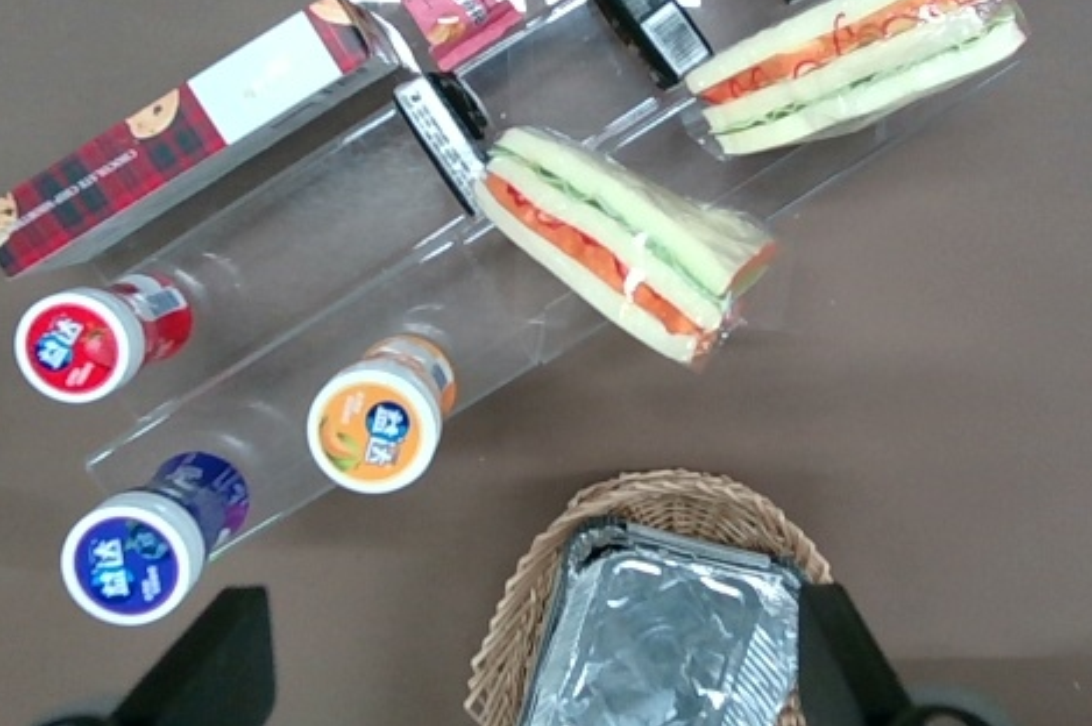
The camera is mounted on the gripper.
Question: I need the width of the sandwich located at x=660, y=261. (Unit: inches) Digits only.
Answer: 2.2

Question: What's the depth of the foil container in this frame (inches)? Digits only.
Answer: 22.8

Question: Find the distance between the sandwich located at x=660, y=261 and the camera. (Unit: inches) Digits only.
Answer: 14.4

